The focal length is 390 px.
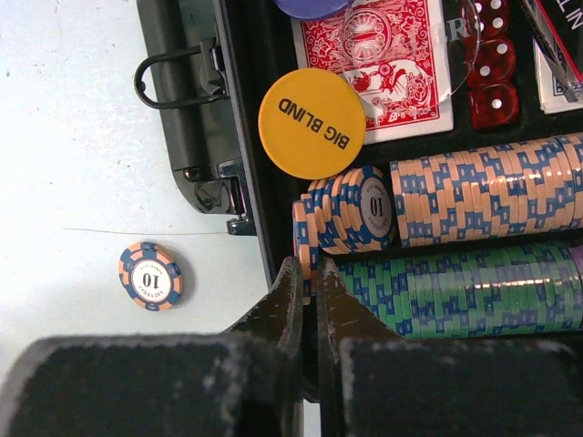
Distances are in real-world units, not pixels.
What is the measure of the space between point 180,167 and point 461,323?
0.158 metres

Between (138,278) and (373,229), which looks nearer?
(373,229)

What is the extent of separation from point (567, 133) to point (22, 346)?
36.7 cm

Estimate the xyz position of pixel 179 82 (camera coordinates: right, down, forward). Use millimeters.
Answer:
(-56, -69, 202)

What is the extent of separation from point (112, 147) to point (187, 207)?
0.196ft

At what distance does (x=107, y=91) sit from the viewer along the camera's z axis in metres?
0.238

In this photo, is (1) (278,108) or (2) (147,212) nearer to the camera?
(1) (278,108)

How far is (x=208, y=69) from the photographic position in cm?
17.2

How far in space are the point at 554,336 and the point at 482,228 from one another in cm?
5.8

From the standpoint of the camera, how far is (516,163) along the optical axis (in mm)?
149

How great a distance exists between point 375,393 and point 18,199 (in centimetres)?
30.8

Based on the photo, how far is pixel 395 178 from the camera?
0.533ft

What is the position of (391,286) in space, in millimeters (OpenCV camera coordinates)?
(44, 30, 171)

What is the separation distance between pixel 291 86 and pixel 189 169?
0.247 ft

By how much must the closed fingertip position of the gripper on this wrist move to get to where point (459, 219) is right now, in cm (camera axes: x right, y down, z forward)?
(6.1, -1.7, 0.6)

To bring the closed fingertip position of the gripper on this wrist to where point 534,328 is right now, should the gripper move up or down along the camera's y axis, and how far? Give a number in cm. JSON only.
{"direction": "down", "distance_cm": 2.9}

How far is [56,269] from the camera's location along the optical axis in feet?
0.899

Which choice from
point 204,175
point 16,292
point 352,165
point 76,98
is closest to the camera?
point 352,165

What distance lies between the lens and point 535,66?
0.158m

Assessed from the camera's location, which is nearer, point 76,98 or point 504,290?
point 504,290

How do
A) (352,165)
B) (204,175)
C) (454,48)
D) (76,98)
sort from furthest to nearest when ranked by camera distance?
(76,98) > (204,175) > (352,165) > (454,48)

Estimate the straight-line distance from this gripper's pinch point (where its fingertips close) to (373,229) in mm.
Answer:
37

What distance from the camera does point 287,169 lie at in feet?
0.563

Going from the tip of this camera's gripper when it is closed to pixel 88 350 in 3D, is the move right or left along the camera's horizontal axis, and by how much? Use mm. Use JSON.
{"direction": "left", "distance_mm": 25}

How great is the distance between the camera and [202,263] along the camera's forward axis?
24.3 centimetres

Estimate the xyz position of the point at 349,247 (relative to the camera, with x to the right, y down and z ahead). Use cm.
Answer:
(2.6, 1.3, 17.6)

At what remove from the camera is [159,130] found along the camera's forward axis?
0.234m
